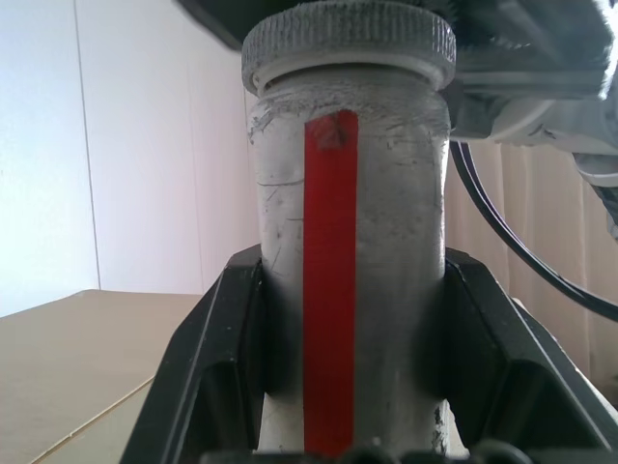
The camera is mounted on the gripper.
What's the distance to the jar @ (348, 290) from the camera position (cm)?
6.7 centimeters
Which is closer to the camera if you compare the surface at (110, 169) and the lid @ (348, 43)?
the lid @ (348, 43)
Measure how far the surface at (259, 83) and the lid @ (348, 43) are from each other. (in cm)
2.0 centimeters
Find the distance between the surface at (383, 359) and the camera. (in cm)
6.9 centimeters
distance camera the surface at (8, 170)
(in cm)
62.9 centimeters
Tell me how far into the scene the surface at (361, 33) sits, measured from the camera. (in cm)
6.1 centimeters
